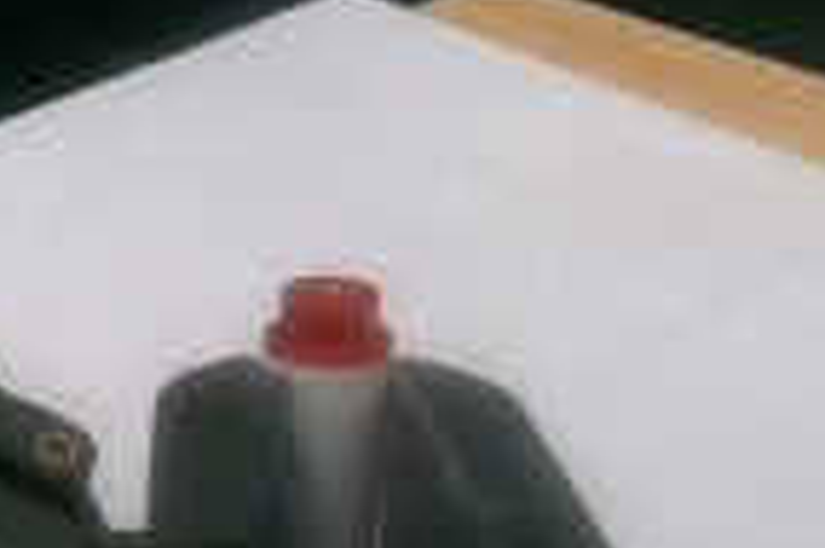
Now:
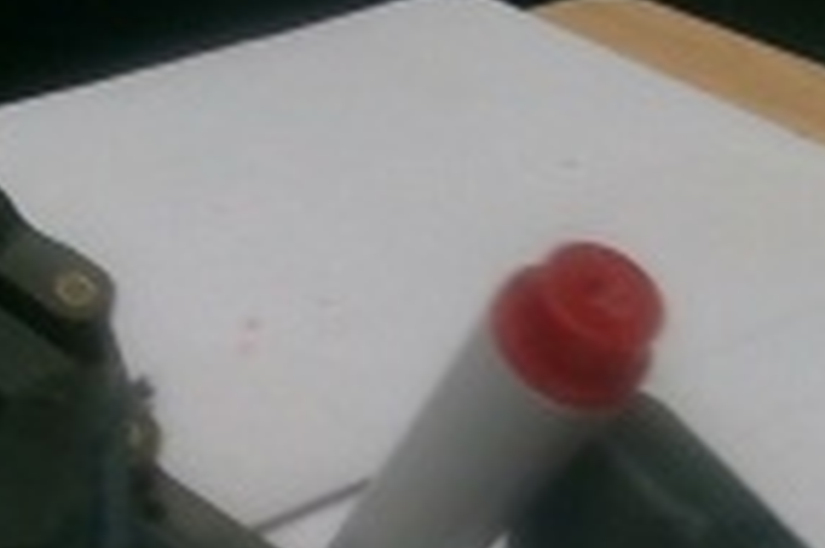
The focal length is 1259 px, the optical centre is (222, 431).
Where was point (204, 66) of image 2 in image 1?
[102, 99]
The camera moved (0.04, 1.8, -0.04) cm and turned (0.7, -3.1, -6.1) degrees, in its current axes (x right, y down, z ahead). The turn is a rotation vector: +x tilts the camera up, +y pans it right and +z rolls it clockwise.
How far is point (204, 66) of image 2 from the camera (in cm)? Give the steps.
Same point in image 1: (102, 99)
Lens distortion: small
With the camera's turn undone = (102, 99) rotated by (-0.7, 3.1, 6.1) degrees = (205, 109)
Shift in y = 109 - 66 = 43 px
Pixels from centre = 109 - 431 = -322 px
Depth = (focal length * move down - pixels from centre * move ahead) / shift = (1259 * 1.8 - (-322) * (-0.04)) / 43 = (2266.2 - 12.88) / 43 = 2253.32 / 43 = 52.4 cm
